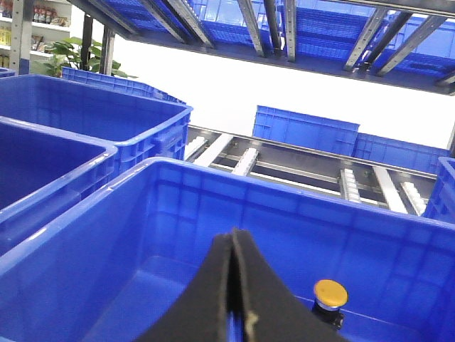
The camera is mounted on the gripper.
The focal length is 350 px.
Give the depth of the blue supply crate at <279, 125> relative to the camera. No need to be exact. I'd say 59 inches.
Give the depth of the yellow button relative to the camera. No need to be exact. I'd say 16 inches.
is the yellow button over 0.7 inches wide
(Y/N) Y
